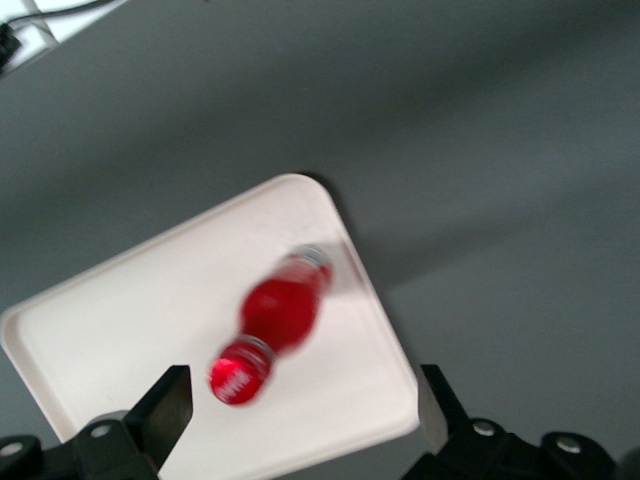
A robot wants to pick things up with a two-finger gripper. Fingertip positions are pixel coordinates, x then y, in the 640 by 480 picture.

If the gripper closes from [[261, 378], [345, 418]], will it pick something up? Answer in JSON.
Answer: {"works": false, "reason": "finger_hits_object"}

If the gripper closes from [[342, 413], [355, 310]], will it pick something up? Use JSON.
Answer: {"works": false, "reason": "misses"}

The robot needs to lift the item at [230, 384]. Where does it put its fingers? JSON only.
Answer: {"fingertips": [[231, 316], [293, 359]]}

